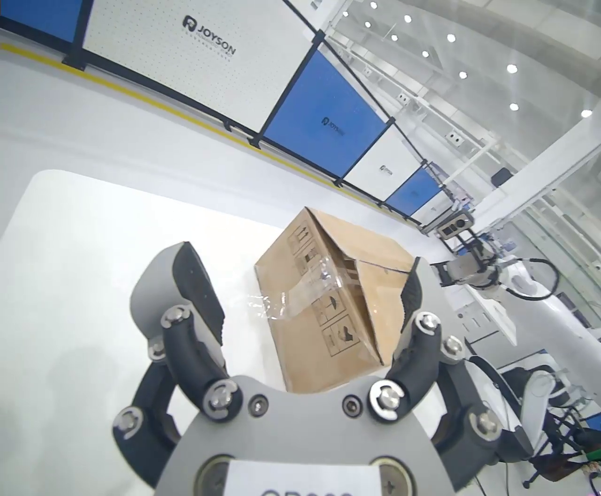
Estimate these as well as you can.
What distance is the box at 347,282 from the camera at? A rough figure will do.
Answer:
around 1 ft
quick q: the surface at 476,26 under 6 ft from the cam?
Answer:
no
State how much farther from the camera the surface at 202,122 is than the surface at 162,163. A rough figure will do.
Answer:
around 2 ft
Now determine: the surface at 236,50 or the surface at 507,27, which is farther from the camera?
Answer:
the surface at 507,27
I want to know how far the surface at 164,58 is from the camera. A rough figure will do.
Answer:
around 5 ft
At what distance from the camera does the surface at 376,64 appear? A rough figure will do.
Answer:
around 18 ft
